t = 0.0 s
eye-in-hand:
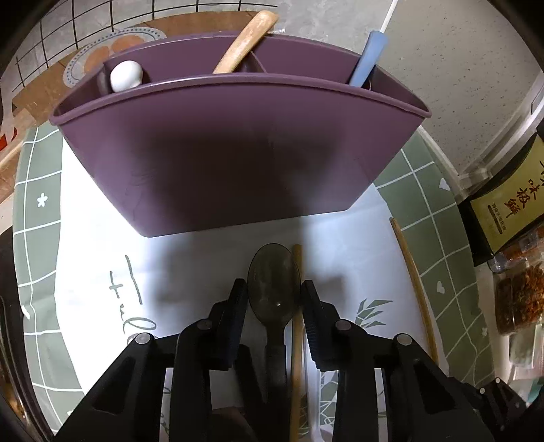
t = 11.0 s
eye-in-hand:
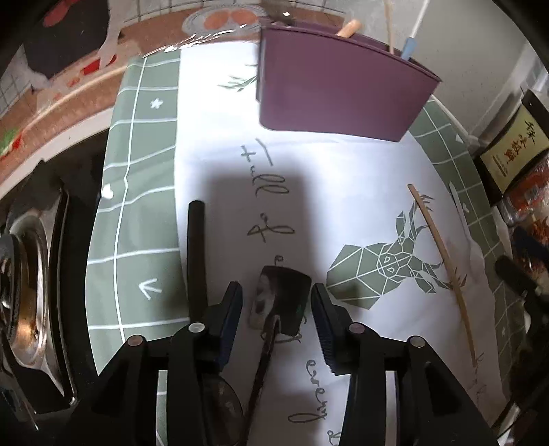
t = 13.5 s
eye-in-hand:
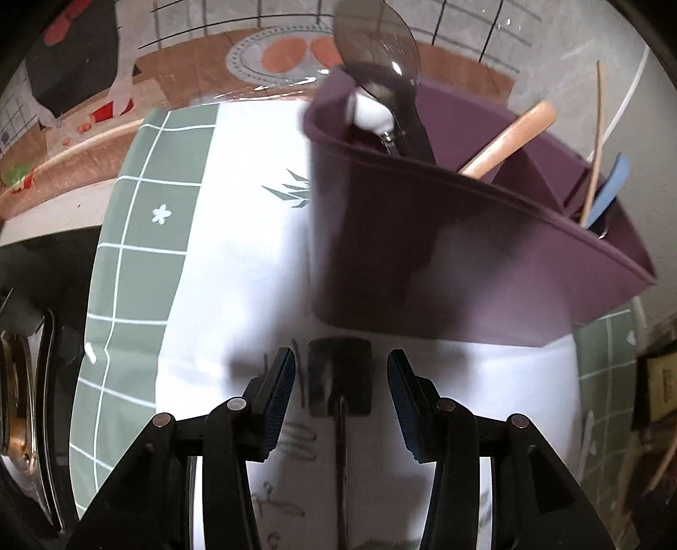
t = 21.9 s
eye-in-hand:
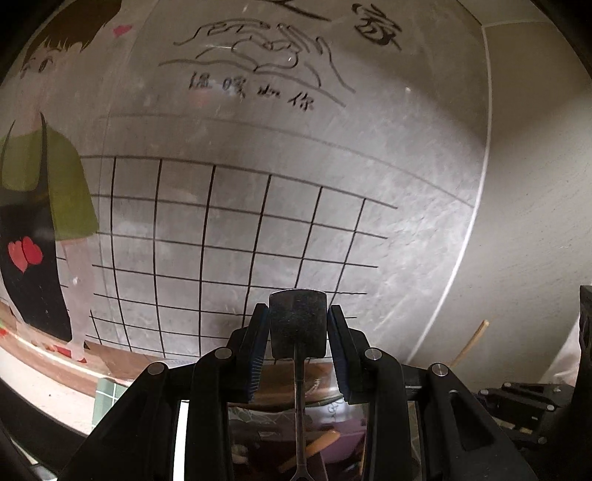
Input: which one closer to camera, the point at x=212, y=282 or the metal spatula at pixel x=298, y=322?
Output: The metal spatula at pixel x=298, y=322 is nearer the lens.
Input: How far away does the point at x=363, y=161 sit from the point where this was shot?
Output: 6.7 inches.
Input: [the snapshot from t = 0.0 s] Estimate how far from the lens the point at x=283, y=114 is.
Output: 2.7 inches or so.
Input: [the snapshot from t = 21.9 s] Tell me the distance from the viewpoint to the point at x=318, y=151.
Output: Approximately 6.2 inches.
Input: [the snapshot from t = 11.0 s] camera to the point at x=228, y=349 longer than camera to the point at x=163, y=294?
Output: no
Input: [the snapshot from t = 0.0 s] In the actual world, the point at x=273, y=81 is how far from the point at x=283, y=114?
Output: It's about 0.6 inches.
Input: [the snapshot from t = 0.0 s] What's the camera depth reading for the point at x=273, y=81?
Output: Around 2.2 inches.
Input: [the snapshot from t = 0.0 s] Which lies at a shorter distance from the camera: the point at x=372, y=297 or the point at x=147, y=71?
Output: The nearer one is the point at x=147, y=71.
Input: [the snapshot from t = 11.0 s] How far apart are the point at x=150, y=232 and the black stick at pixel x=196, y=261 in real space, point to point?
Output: Best guess: 1.6 inches.
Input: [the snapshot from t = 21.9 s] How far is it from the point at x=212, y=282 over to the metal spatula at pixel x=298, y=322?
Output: It's about 3.6 inches.
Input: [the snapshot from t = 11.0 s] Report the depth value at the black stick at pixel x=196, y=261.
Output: 5.1 inches or so.
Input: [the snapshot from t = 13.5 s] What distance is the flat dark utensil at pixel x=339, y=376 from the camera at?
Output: About 5.0 inches.
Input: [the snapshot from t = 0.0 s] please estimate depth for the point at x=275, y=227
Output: It's 5.9 inches away.
